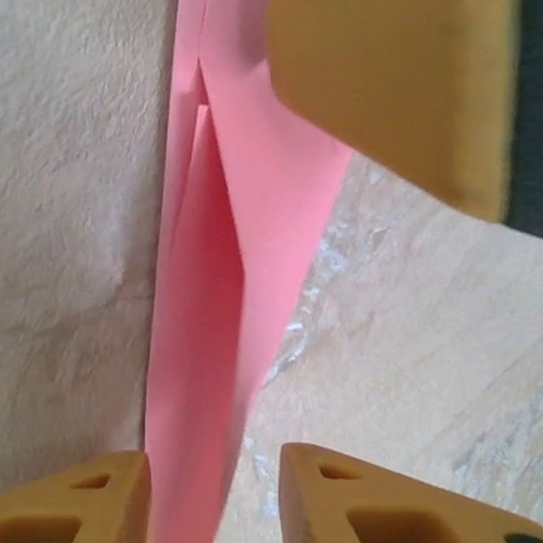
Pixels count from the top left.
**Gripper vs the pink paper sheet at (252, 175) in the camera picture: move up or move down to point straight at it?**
up

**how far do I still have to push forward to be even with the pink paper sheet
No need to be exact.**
3 centimetres

